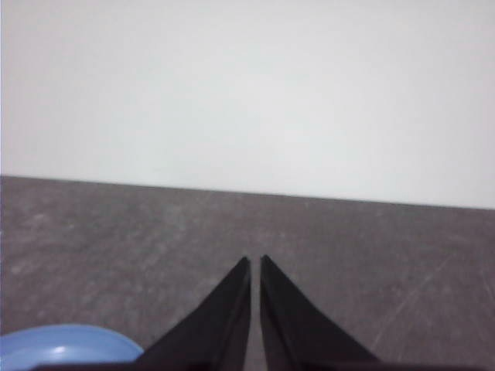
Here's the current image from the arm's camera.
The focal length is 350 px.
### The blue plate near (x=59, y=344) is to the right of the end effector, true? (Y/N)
N

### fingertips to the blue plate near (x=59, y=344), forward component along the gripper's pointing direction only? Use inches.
5.3 in

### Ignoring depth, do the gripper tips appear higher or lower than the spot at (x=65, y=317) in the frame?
higher

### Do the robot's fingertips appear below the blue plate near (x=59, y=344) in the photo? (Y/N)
N

